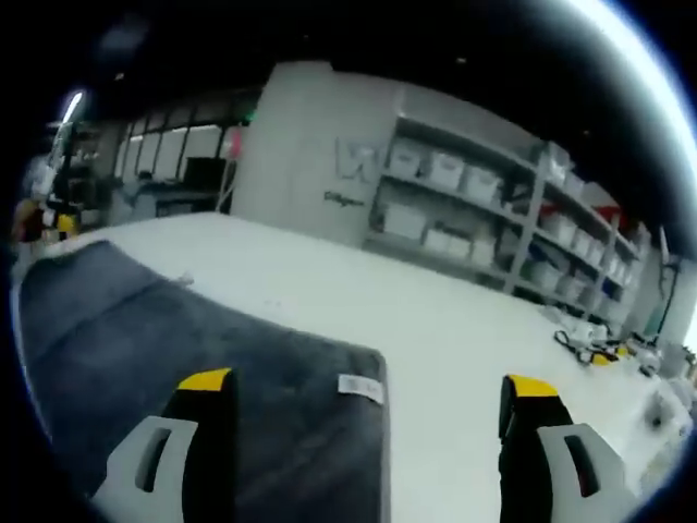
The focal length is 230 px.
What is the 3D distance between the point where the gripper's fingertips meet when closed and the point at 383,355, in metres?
0.183

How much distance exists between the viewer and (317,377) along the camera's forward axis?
220 millimetres

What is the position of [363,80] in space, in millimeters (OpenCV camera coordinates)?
(1, -2285, 2068)

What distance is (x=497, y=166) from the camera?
6.613 feet

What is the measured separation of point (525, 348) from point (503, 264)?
247.6 centimetres

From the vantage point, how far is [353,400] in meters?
0.201

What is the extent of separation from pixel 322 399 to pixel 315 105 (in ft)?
9.527

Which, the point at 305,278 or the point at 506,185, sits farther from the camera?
the point at 506,185

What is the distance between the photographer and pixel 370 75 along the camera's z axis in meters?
2.045

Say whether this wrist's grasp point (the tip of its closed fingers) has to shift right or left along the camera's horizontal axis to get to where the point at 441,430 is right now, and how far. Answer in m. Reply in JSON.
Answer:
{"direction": "right", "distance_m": 0.069}

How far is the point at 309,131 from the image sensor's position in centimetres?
225.9

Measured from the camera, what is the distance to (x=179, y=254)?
403 millimetres

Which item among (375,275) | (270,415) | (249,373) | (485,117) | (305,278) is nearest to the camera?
(270,415)

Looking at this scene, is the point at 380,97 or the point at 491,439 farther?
the point at 380,97

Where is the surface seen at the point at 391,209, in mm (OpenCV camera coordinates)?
(264, -569, 2088)

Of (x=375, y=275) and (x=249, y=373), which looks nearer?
(x=249, y=373)

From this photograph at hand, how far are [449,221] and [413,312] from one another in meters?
2.238

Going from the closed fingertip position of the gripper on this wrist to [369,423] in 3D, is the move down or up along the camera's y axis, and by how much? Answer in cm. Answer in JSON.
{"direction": "down", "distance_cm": 8.2}

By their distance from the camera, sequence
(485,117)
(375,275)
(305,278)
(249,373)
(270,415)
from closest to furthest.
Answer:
(270,415)
(249,373)
(305,278)
(375,275)
(485,117)

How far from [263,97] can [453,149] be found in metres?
2.379

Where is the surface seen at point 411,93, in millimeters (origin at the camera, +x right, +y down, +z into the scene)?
(566, -2098, 2090)

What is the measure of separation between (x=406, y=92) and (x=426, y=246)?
1883 millimetres

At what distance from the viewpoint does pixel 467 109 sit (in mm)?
2067

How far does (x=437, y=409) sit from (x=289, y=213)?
2628 mm

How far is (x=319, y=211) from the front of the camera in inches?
99.13

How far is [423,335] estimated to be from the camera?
1.254 feet

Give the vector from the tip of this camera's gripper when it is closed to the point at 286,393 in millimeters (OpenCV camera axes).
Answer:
(-82, 59, 57)
